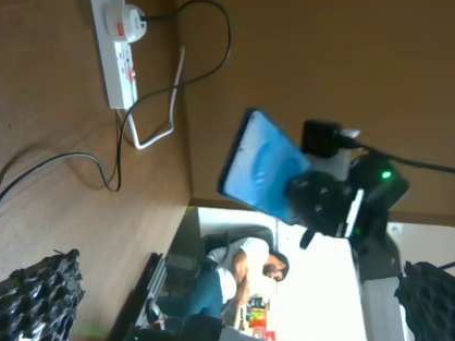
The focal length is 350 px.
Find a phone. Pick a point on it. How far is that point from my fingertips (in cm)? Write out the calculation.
Where the fingertips would meet: at (244, 277), depth ≈ 9.5 cm
Phone: at (267, 160), depth ≈ 31.3 cm
Ahead = object depth - fingertip depth = 31.3 - 9.5 = 21.8 cm
Right of the fingertips ≈ 1.8 cm
Down from the fingertips ≈ -2.6 cm
Total distance = √(ahead² + right² + down²) = √(21.8² + 1.8² + (-2.6)²) = 22.0 cm
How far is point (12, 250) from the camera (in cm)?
35.0
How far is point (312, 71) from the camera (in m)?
0.872
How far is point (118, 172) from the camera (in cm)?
57.5
